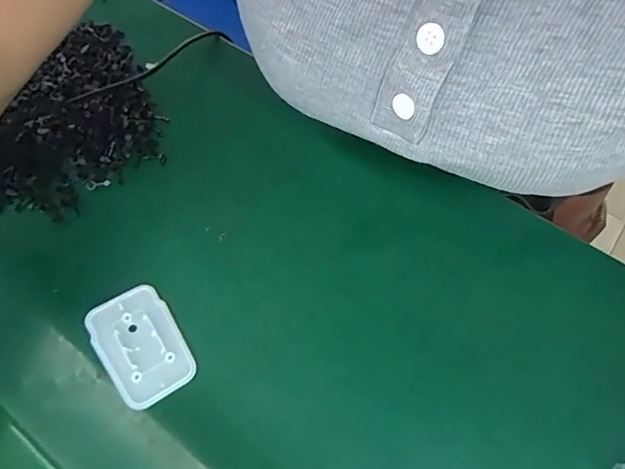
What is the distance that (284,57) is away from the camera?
0.721ft

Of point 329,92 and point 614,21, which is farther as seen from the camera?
point 329,92

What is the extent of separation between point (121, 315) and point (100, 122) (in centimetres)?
15.1

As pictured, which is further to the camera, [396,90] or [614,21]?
[396,90]

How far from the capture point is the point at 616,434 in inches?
9.66

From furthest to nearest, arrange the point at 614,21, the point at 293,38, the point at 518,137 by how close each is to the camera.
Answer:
the point at 293,38
the point at 518,137
the point at 614,21

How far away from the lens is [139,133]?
34.2 centimetres

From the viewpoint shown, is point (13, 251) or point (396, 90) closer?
point (396, 90)

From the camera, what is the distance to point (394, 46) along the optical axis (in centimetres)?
19.0

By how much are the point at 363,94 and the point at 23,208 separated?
258 mm

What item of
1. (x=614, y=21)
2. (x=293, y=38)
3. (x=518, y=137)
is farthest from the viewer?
(x=293, y=38)

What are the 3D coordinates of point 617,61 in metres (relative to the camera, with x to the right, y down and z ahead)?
(0.113, -0.064, 0.167)

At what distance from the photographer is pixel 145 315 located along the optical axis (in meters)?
0.28

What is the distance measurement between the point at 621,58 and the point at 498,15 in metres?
0.05

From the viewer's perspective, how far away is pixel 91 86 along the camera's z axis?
0.35 m

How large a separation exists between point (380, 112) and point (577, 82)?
0.264ft

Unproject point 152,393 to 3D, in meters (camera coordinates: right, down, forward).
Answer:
(-0.092, 0.091, 0.262)

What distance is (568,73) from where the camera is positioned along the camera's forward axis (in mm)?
175

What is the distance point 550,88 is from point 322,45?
98 millimetres

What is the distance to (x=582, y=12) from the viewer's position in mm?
159

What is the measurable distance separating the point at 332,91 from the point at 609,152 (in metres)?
0.12

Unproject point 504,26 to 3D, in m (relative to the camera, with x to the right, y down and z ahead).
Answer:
(0.072, -0.078, 0.170)

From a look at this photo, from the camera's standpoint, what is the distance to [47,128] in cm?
33.6
